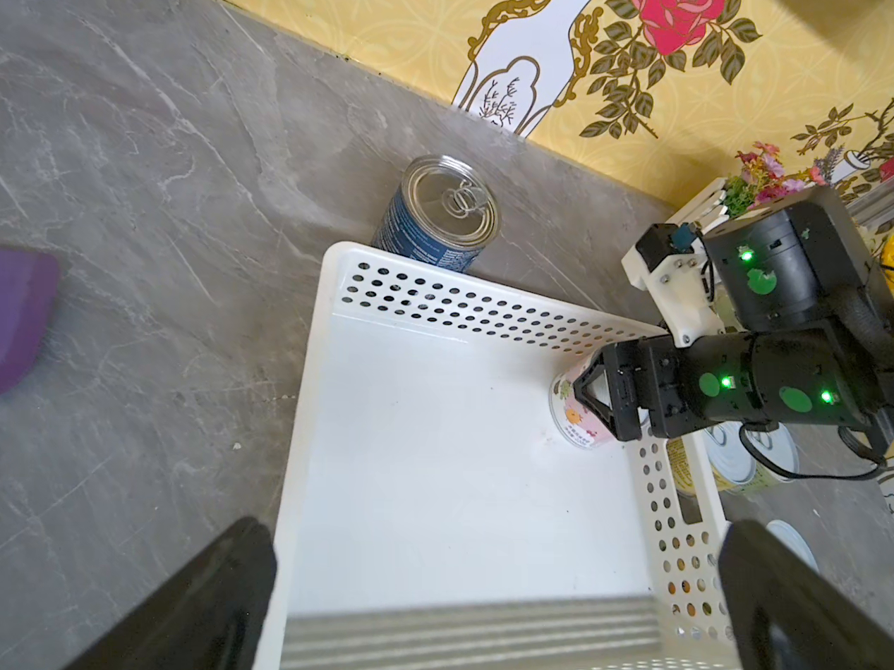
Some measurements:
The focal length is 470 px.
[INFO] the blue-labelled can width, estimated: 83 mm
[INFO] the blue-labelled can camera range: 356 mm
